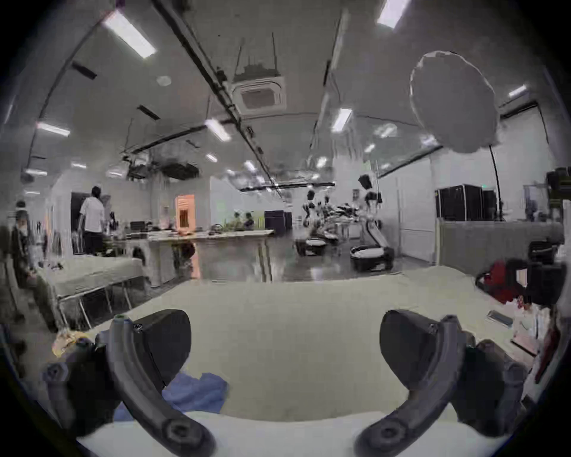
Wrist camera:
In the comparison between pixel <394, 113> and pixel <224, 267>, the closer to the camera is pixel <224, 267>.
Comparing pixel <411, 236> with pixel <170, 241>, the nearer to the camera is pixel <170, 241>.
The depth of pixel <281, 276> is 268 cm.
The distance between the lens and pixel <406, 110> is 439 cm.
